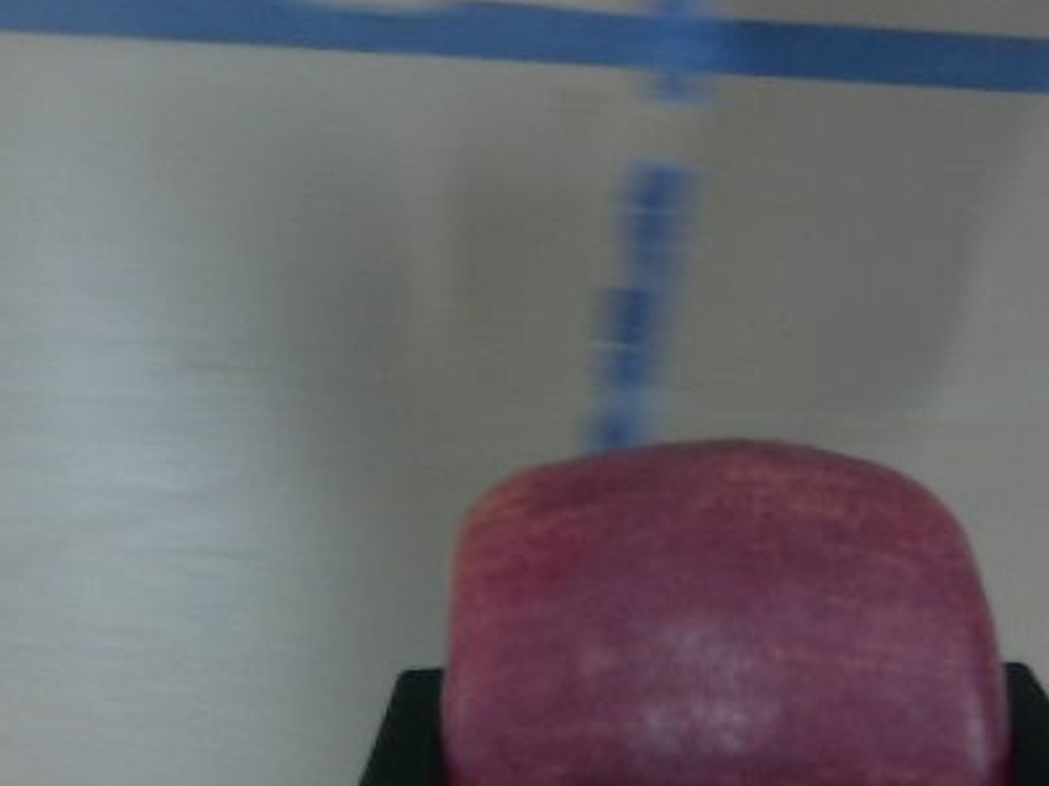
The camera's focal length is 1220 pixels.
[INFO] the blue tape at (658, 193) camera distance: 8.7 inches
